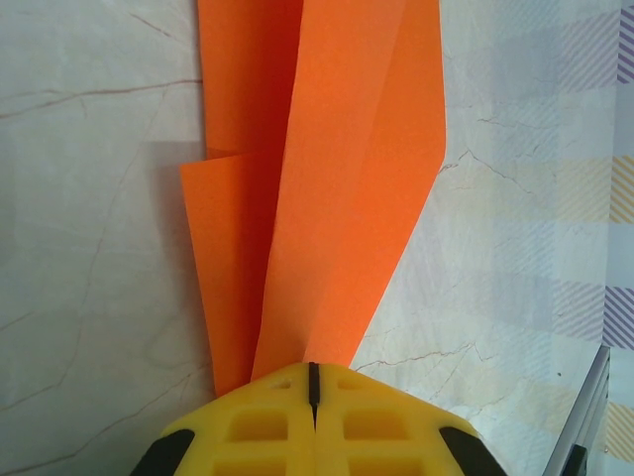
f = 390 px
### fingers -> the paper located at (337, 178): lateral, vertical, depth?
1 centimeter to the right, 5 centimeters up, 2 centimeters forward

